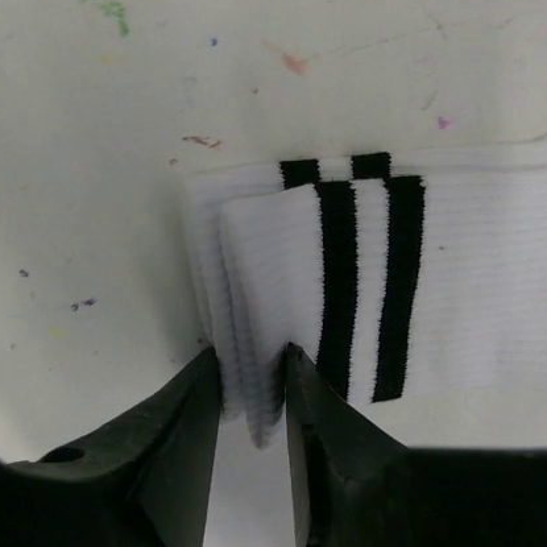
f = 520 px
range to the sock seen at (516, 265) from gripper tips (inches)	3.2
